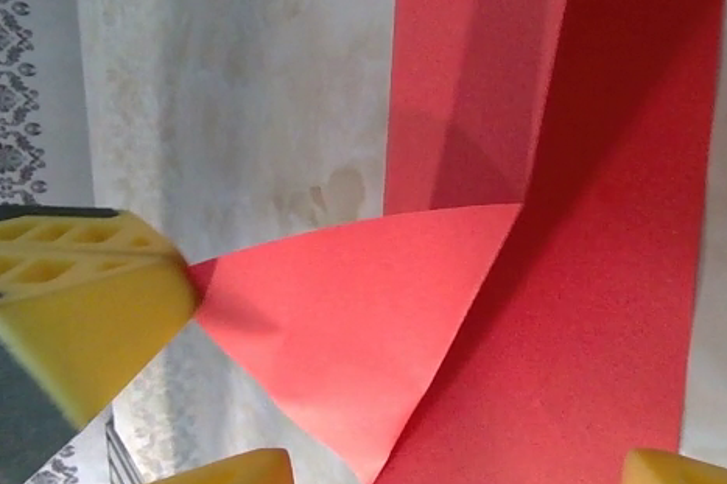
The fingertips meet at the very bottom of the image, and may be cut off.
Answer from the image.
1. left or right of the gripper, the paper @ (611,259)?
right
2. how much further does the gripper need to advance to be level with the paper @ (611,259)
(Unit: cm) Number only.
4.3
